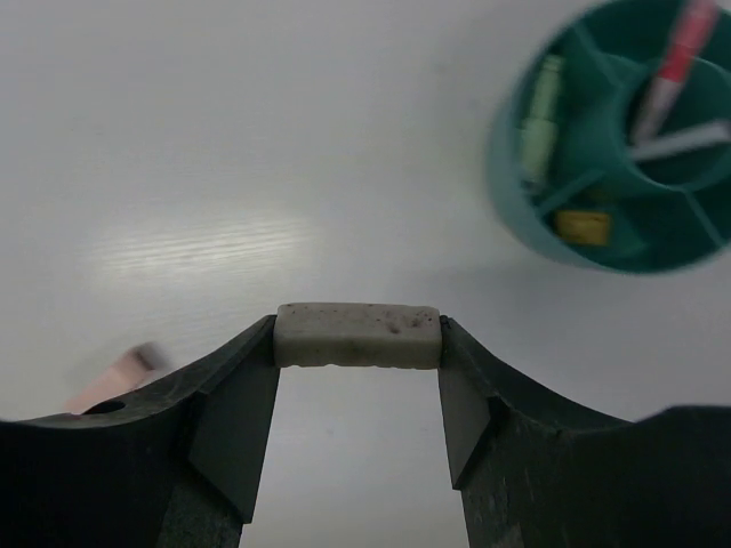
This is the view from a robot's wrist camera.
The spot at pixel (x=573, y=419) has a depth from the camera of 6.7 cm.
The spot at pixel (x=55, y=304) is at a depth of 33.6 cm.
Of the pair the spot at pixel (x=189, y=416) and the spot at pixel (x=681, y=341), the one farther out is the spot at pixel (x=681, y=341).
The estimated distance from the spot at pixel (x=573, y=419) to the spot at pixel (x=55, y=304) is 38.2 cm.
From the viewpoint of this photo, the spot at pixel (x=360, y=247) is 33.3 cm away.
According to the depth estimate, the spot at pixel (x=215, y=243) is 33.3 cm from the camera.
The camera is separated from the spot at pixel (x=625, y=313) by 33.6 cm.
